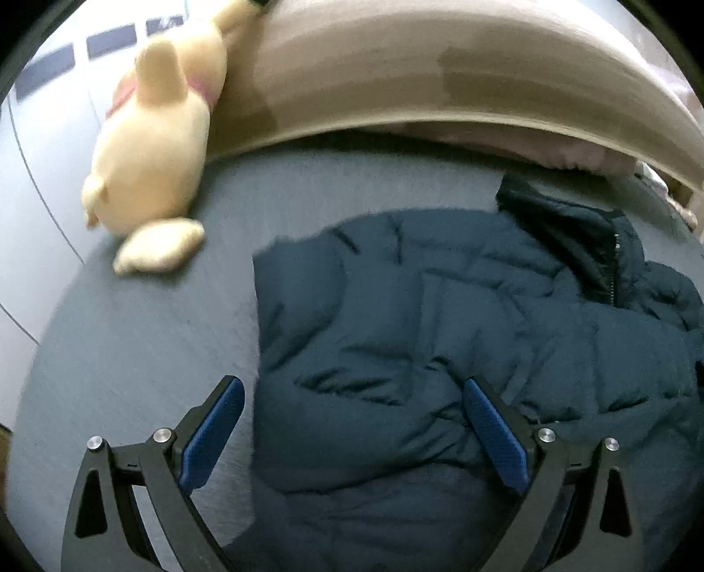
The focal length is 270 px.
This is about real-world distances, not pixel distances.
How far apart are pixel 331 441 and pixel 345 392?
21 millimetres

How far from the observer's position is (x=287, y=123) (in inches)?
12.76

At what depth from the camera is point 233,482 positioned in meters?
0.104

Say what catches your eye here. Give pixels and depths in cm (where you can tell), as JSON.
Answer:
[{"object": "yellow plush toy", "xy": [154, 145], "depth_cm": 17.1}, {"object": "grey-blue bed sheet", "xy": [145, 343], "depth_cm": 15.7}, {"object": "beige headboard", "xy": [440, 75]}, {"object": "dark teal puffer jacket", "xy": [462, 326], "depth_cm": 12.9}]

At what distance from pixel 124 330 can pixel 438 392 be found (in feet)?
0.776

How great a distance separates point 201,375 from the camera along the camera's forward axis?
14.2 cm

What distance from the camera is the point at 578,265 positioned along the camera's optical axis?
0.150 metres

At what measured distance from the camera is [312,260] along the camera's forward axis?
0.137m

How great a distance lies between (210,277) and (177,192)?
117 millimetres

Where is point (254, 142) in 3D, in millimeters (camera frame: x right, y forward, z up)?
(-150, 350, 249)

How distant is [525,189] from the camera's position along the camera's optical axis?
0.185 m

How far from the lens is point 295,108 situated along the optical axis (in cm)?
30.4

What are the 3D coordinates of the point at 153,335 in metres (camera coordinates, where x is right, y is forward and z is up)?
(-0.147, 0.161, -0.025)

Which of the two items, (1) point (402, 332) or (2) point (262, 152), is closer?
(1) point (402, 332)

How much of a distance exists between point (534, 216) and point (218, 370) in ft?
0.847

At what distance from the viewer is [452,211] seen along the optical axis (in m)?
0.185

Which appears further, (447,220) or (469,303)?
(447,220)

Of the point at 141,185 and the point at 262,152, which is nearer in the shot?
the point at 141,185
